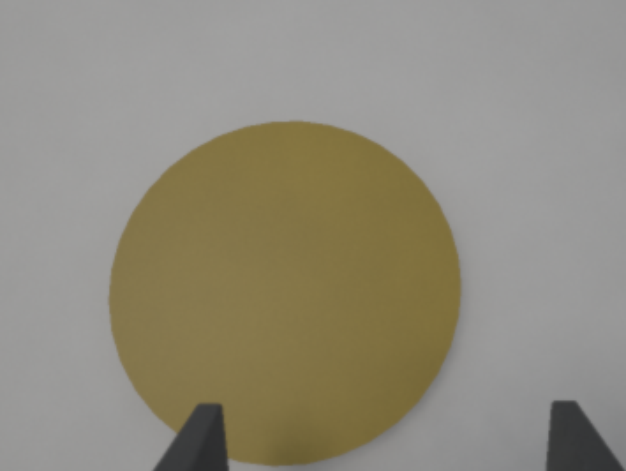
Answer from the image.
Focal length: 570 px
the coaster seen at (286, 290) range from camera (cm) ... 15.4
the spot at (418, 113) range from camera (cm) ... 17.0
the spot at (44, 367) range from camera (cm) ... 15.6
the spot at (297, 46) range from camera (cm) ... 17.9
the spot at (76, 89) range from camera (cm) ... 17.8
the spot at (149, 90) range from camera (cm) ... 17.7
